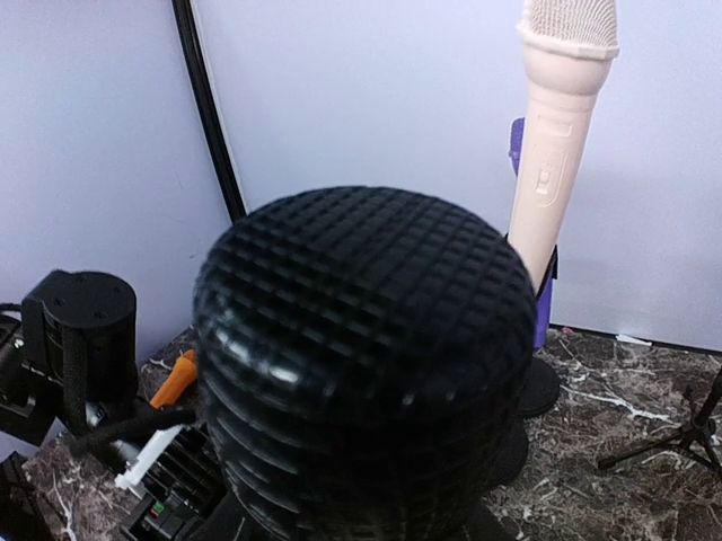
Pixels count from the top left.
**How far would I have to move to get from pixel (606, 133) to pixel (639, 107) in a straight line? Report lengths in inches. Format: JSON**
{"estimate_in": 2.4}

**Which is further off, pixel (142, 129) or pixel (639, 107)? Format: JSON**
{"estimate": "pixel (142, 129)"}

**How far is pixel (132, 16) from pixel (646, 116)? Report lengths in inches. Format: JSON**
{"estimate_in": 36.2}

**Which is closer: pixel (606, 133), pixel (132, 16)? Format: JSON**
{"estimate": "pixel (606, 133)"}

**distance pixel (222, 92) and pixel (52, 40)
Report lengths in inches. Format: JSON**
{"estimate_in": 15.4}

